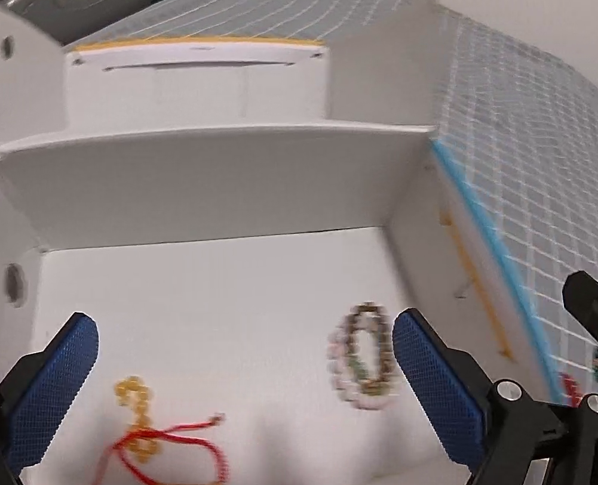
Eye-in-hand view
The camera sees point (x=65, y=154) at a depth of 0.200 m.
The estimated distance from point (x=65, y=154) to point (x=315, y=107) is 0.344 m.
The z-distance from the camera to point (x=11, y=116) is 0.209 m.
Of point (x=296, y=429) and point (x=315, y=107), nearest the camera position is point (x=296, y=429).
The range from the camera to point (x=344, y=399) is 0.259 m.
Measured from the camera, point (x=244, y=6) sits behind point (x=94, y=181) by 0.537 m.
